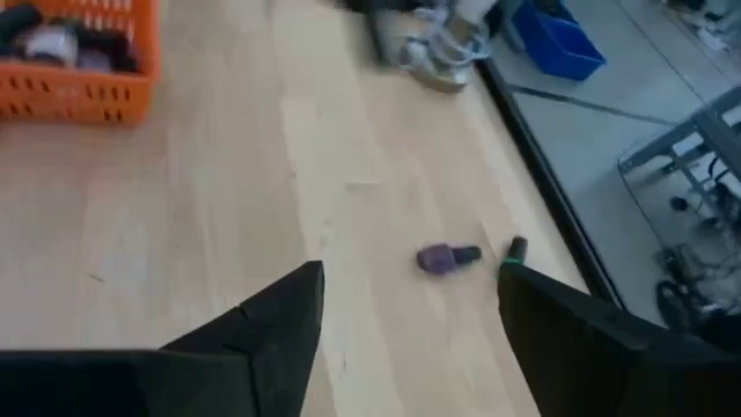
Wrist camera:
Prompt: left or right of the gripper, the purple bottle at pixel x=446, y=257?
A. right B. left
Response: A.

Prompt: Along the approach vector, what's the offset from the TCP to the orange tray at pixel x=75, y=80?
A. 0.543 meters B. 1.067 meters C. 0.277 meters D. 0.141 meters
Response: D.

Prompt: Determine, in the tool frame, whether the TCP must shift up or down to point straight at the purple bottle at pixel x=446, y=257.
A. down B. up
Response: A.

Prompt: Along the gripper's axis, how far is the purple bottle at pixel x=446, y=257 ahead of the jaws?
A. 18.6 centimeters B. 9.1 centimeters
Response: A.

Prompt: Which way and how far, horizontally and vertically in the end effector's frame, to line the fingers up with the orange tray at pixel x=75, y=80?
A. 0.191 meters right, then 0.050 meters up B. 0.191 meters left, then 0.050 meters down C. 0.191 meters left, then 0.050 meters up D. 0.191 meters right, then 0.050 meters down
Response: C.

